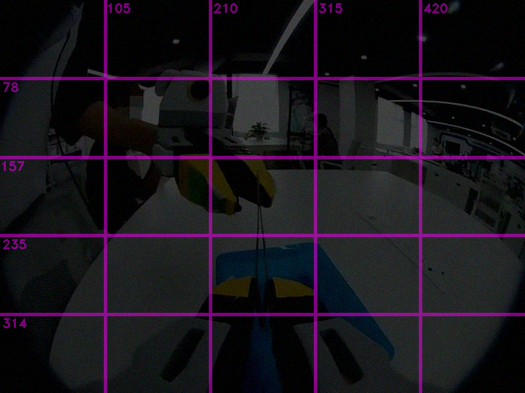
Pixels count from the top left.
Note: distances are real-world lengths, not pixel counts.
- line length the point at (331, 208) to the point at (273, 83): 4.555 m
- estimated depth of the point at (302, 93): 1.634 m
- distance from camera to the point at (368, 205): 0.427 m
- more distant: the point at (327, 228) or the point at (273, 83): The point at (273, 83)
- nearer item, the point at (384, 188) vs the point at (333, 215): The point at (333, 215)
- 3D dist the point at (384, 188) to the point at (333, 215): 0.385 m
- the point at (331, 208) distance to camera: 0.412 m
